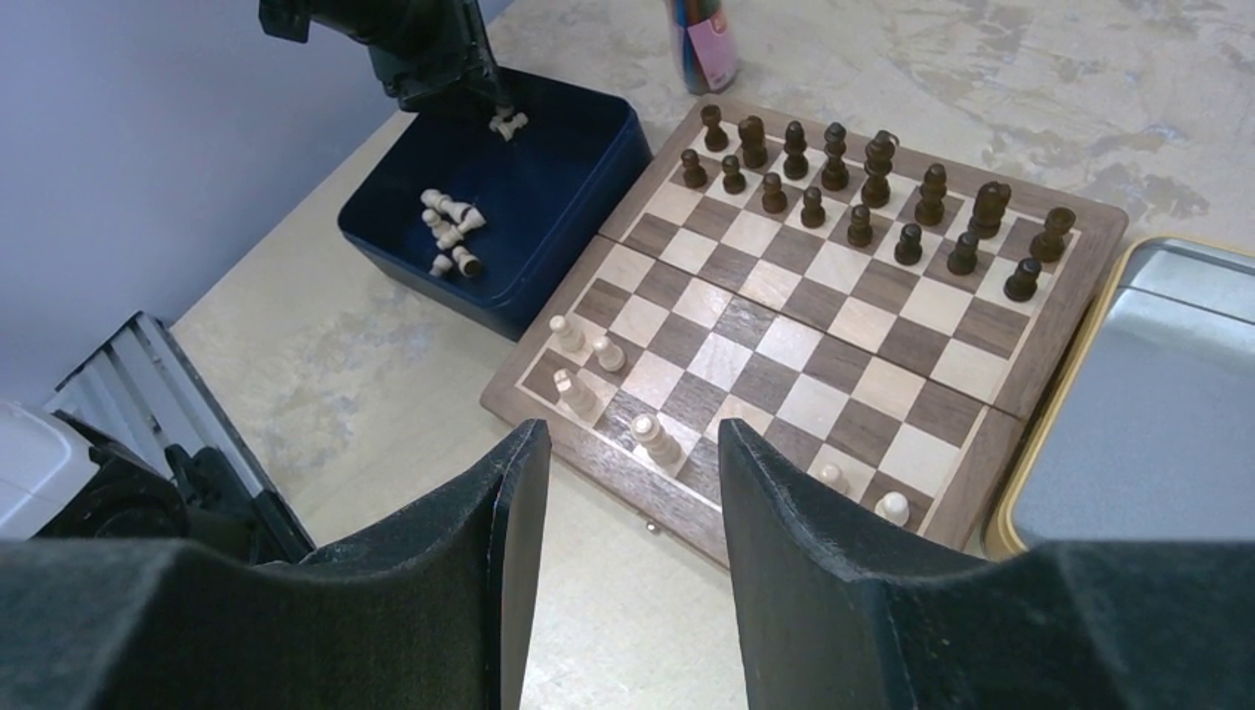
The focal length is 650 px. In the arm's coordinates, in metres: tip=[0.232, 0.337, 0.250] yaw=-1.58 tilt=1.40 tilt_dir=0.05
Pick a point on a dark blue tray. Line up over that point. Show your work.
Dark blue tray: at (546, 181)
Going straight down, the gripper lands at: (760, 590)
Offset right in the image ≈ -0.142 m
Offset up in the image ≈ 0.320 m
Image right, in the arm's axes = (cos(yaw), sin(yaw)) = (cos(-1.58), sin(-1.58)) = (-0.009, -1.000)
Image up, in the arm's axes = (-sin(yaw), cos(yaw)) = (1.000, -0.009)
Move = offset right * image right + offset up * image up = -0.142 * (-0.009, -1.000) + 0.320 * (1.000, -0.009) = (0.321, 0.139) m
New position = tip + move = (0.232, 0.337) + (0.321, 0.139) = (0.553, 0.476) m
Distance to move = sqrt(0.321^2 + 0.139^2) = 0.350 m
Lined up before the move (within 0.02 m)? 0.350 >= 0.02, so no
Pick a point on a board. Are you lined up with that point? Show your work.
Board: at (878, 358)
Going straight down, the gripper lands at: (760, 590)
Offset right in the image ≈ 0.080 m
Offset up in the image ≈ 0.116 m
Image right, in the arm's axes = (cos(yaw), sin(yaw)) = (cos(-1.58), sin(-1.58)) = (-0.009, -1.000)
Image up, in the arm's axes = (-sin(yaw), cos(yaw)) = (1.000, -0.009)
Move = offset right * image right + offset up * image up = 0.080 * (-0.009, -1.000) + 0.116 * (1.000, -0.009) = (0.115, -0.081) m
New position = tip + move = (0.232, 0.337) + (0.115, -0.081) = (0.347, 0.256) m
Distance to move = sqrt(0.115^2 + (-0.081)^2) = 0.141 m
Lined up (within 0.02 m)? 0.141 >= 0.02, so no
